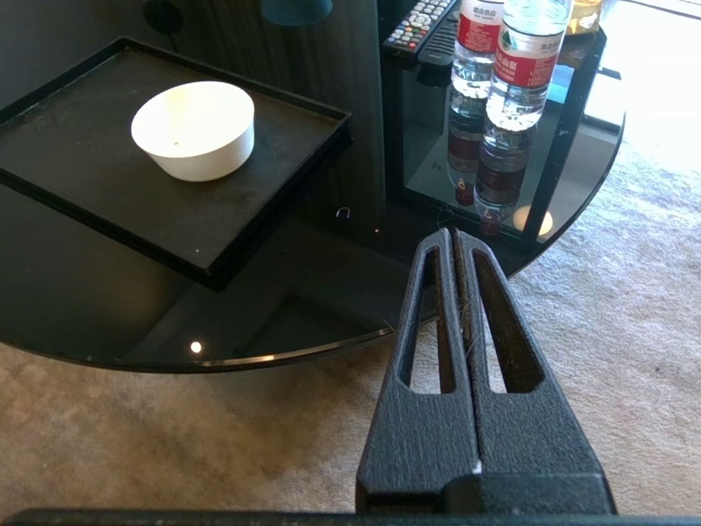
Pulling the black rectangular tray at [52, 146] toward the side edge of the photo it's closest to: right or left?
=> Left
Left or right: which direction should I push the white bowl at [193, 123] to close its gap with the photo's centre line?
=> Right
